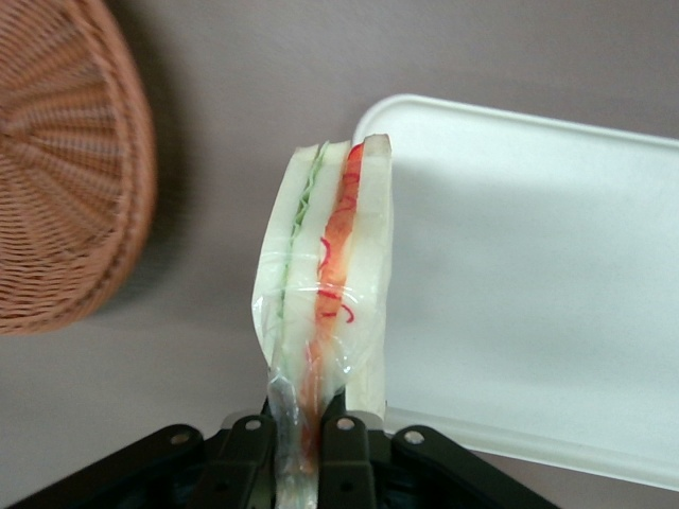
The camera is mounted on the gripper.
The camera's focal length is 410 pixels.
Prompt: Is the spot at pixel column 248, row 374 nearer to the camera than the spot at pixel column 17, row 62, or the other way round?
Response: spot at pixel column 17, row 62

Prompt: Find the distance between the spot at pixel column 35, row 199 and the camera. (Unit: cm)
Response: 31

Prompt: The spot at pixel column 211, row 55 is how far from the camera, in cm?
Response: 27

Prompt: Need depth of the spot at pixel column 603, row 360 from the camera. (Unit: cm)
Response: 32

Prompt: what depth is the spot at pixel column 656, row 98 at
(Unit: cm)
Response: 25

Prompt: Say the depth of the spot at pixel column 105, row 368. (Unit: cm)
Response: 37

